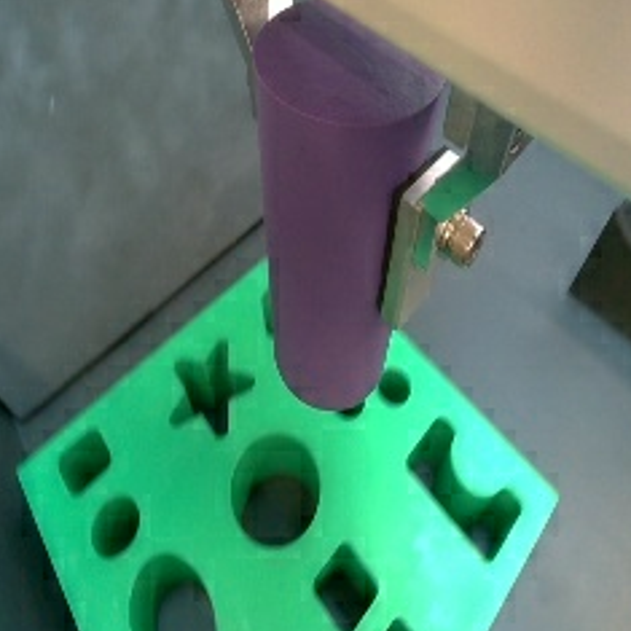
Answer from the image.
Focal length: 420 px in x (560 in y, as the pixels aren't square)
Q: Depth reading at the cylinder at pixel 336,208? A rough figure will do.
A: I'd estimate 108 millimeters.
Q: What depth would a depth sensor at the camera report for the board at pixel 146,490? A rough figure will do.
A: Somewhere near 237 millimeters.
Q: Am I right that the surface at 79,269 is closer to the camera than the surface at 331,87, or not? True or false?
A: False
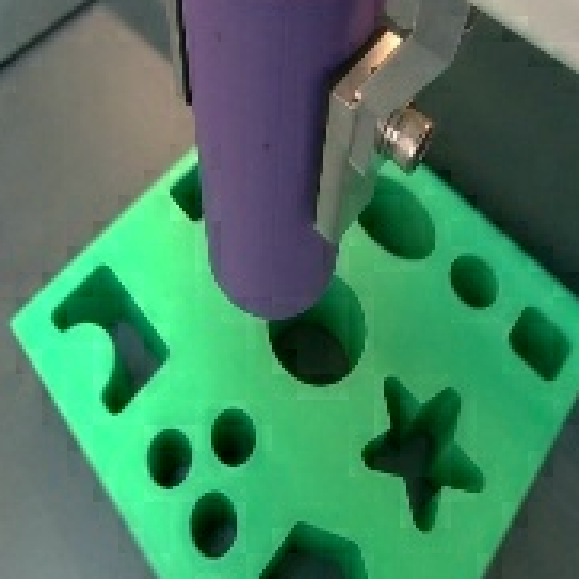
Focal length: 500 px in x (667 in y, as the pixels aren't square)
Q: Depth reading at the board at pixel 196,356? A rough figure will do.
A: I'd estimate 258 millimeters.
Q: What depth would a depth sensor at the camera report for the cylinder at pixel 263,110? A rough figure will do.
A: Somewhere near 120 millimeters.
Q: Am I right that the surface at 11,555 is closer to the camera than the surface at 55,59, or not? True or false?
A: True
